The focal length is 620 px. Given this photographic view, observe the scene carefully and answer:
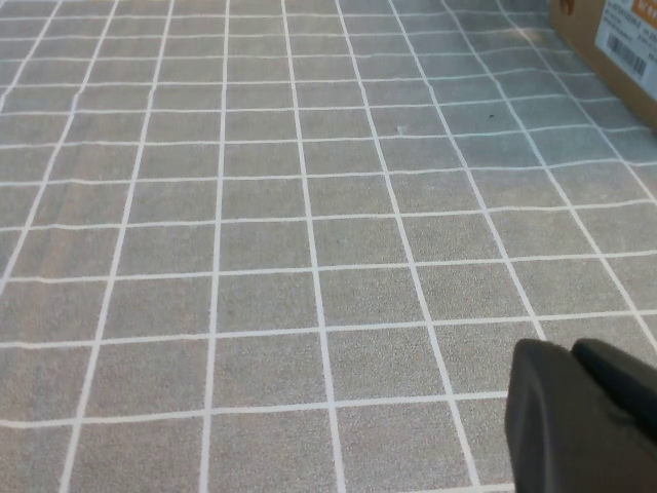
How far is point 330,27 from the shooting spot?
0.52 m

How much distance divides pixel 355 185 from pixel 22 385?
19.9 cm

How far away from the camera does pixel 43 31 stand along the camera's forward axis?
50.3cm

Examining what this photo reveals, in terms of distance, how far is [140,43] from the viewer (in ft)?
1.61

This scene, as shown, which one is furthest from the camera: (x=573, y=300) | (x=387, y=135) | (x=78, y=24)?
(x=78, y=24)

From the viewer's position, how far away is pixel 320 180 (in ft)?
1.19

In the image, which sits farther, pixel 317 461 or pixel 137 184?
pixel 137 184

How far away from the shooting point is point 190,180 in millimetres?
359

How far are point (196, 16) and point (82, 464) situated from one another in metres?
0.41

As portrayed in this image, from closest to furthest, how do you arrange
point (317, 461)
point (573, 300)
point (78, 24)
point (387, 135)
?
point (317, 461), point (573, 300), point (387, 135), point (78, 24)

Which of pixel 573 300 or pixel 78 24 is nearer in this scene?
pixel 573 300

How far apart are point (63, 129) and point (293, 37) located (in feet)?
0.67

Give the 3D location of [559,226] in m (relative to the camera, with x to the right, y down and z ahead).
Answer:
(0.125, -0.018, 0.335)

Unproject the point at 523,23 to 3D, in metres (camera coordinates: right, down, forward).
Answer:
(0.169, -0.203, 0.536)

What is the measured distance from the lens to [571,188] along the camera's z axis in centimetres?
36.1

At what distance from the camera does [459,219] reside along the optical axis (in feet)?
1.11

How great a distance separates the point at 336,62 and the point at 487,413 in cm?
31.4

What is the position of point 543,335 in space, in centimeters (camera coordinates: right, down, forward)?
(9.7, 3.3, 27.8)

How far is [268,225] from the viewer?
1.085 ft

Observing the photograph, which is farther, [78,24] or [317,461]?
[78,24]

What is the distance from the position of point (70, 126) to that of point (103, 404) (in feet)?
0.72

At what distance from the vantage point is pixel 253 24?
52.3 cm

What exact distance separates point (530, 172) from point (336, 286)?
15.2cm
